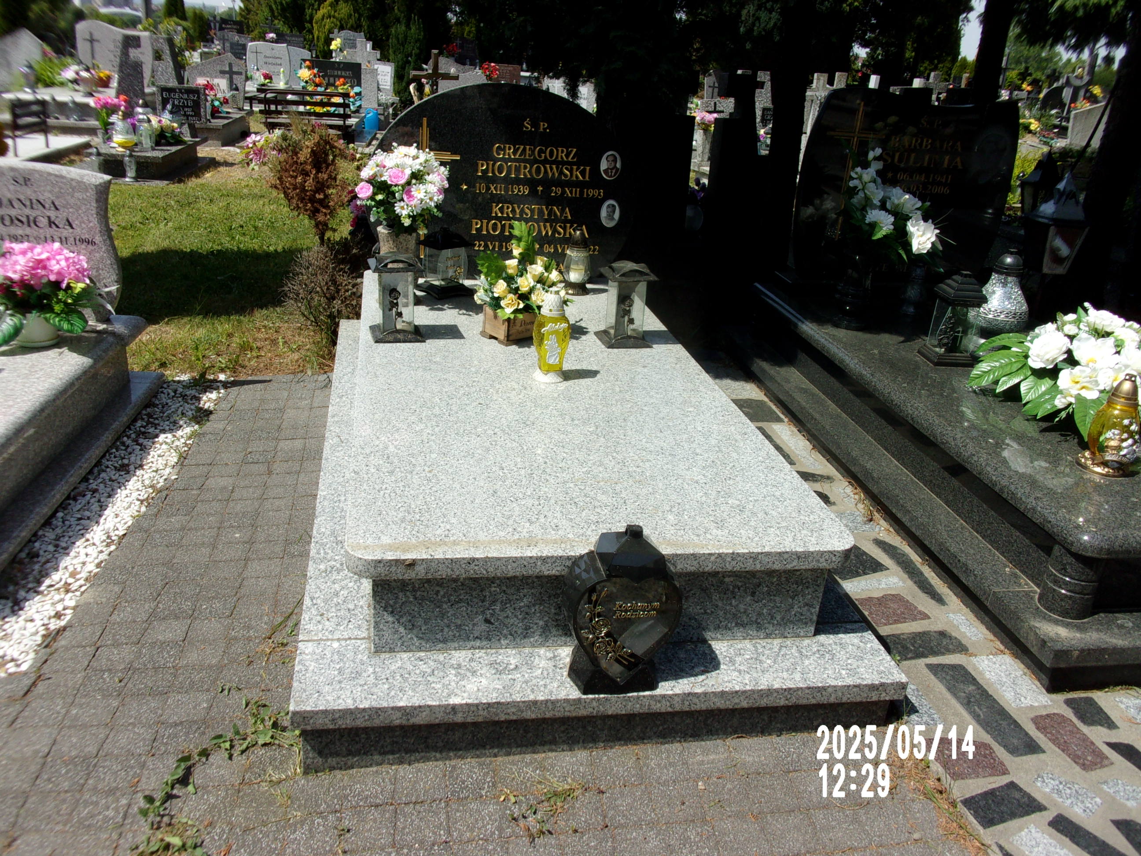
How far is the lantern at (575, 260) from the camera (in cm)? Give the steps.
Endpoints: (575, 228), (580, 295)
Real size ~ 28.5 cm
Size in the image = sqrt((580 - 575)**2 + (295 - 228)**2) = 67 px
Focal length ~ 920 px
Distance from the camera = focal length * real size / size in the image = 920 * 28.5 / 67 = 391.3 cm
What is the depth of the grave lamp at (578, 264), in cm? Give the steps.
Endpoints: (577, 227), (577, 295)
Real size ~ 29.0 cm
Size in the image = 295 - 227 = 68 px
Distance from the camera = focal length * real size / size in the image = 920 * 29.0 / 68 = 392.4 cm
